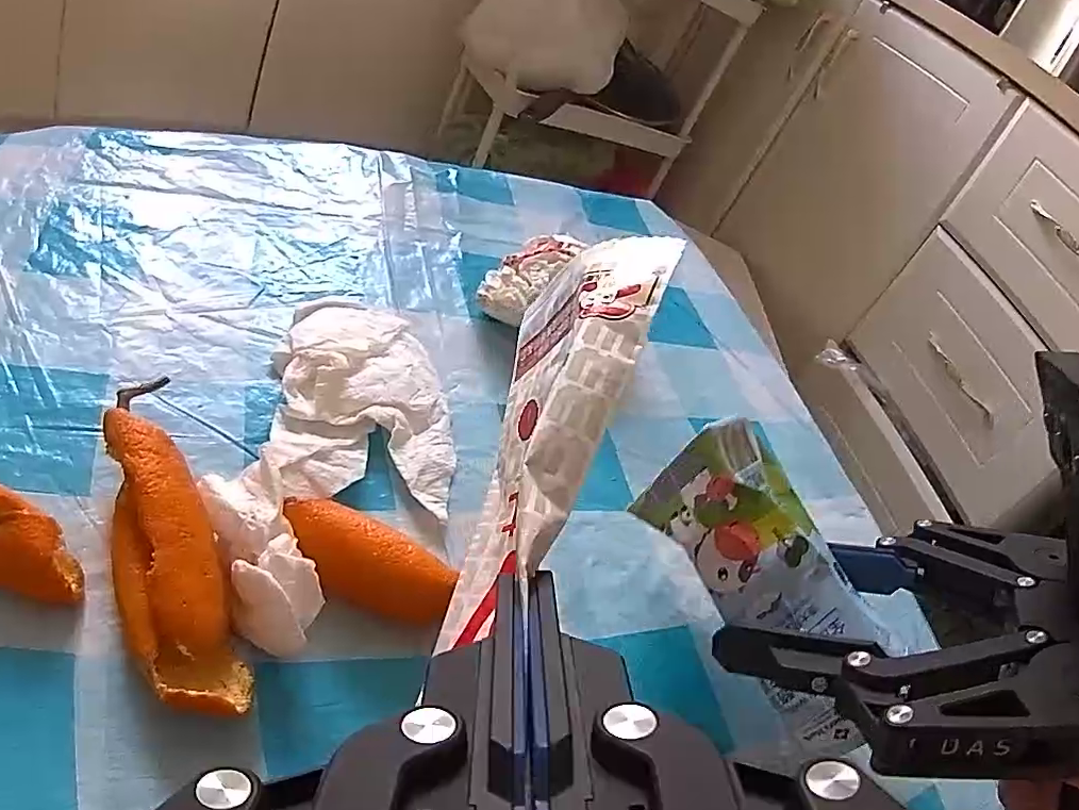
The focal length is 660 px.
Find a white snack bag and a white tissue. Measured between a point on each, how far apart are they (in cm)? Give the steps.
White snack bag: pixel (583, 329), depth ≈ 14.1 cm
White tissue: pixel (353, 367), depth ≈ 25.5 cm
Difference across the image ≈ 7.8 cm
Depth difference = 25.5 - 14.1 = 11.4 cm
Straight-line distance = sqrt(difference across the image^2 + depth difference^2) = sqrt(7.8^2 + 11.4^2) = 13.8 cm
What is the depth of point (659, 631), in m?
0.24
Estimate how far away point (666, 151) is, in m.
1.03
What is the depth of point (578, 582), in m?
0.25
